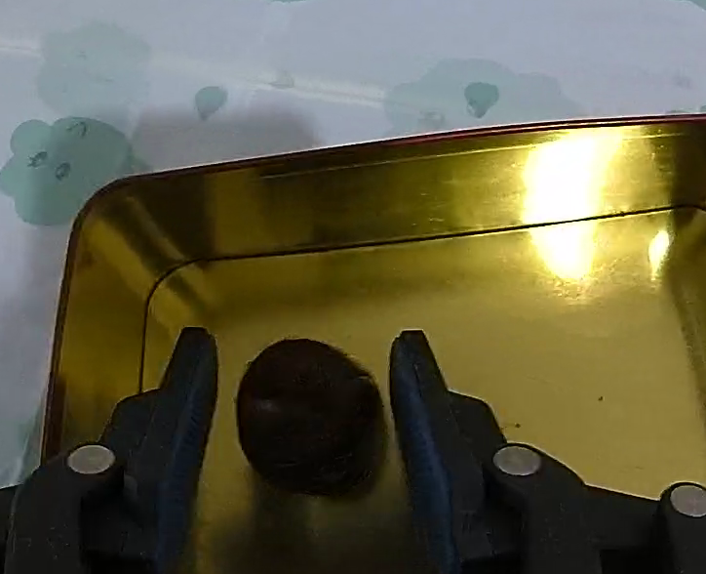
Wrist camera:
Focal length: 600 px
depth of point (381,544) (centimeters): 13.7
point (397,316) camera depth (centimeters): 15.8
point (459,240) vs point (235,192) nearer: point (235,192)
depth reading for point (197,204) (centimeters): 13.4
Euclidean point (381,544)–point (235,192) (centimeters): 9.1
